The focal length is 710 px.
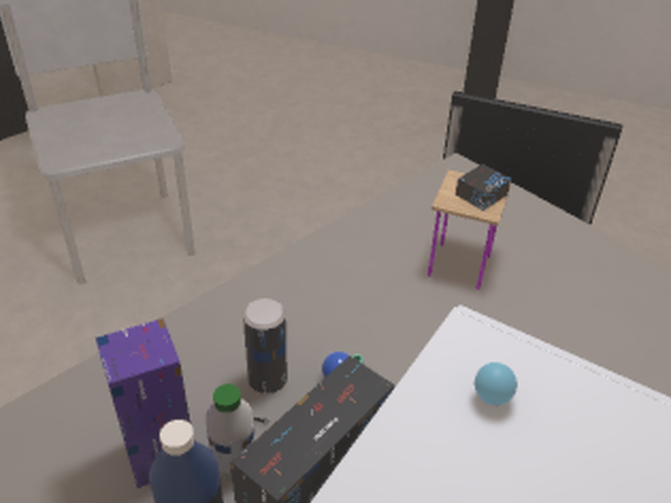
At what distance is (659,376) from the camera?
100.2cm

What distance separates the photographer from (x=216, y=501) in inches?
28.57

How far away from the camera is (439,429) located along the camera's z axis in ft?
2.058

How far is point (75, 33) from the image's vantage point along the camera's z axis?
232.7 centimetres

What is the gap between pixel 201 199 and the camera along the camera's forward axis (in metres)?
2.840

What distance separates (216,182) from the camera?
2931 millimetres

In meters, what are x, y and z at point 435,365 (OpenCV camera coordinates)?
(0.097, 0.109, 0.683)

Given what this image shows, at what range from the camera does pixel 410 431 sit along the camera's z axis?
0.625 m

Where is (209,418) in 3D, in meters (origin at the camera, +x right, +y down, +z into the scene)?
(-0.141, 0.189, 0.813)

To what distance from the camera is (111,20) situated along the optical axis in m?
2.349

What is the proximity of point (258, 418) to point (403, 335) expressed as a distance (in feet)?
0.825

